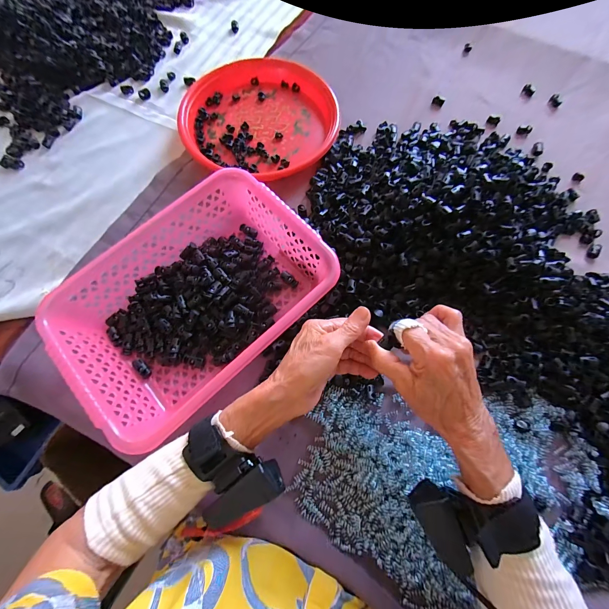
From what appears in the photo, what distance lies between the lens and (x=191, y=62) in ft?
1.785

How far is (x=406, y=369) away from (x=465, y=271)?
19.2cm

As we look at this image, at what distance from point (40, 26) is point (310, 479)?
2.881ft

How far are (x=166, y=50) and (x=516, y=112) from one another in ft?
2.146

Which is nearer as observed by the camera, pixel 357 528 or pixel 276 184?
pixel 357 528

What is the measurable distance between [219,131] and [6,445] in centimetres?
79.3

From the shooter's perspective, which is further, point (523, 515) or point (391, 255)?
point (391, 255)

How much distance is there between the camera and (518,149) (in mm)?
463

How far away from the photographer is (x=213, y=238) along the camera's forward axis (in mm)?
419

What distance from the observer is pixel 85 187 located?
0.461 meters

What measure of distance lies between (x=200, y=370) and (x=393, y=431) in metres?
0.255

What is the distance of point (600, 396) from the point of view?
13.35 inches

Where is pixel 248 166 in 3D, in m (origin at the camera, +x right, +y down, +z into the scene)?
(-0.089, -0.220, 0.452)

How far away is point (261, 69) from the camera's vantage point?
1.712ft

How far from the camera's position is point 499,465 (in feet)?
0.785

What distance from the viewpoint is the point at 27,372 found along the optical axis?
0.378m

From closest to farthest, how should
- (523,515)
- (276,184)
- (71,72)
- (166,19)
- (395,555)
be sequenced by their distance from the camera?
(523,515) < (395,555) < (276,184) < (71,72) < (166,19)

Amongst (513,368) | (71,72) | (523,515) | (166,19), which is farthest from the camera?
(166,19)

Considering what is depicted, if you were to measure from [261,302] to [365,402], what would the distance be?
7.34 inches

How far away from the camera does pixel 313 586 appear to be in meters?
0.270

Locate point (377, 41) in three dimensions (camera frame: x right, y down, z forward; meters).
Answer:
(0.140, -0.506, 0.545)

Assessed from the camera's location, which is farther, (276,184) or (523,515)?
(276,184)

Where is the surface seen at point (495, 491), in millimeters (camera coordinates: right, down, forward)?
(155, 152, 230)
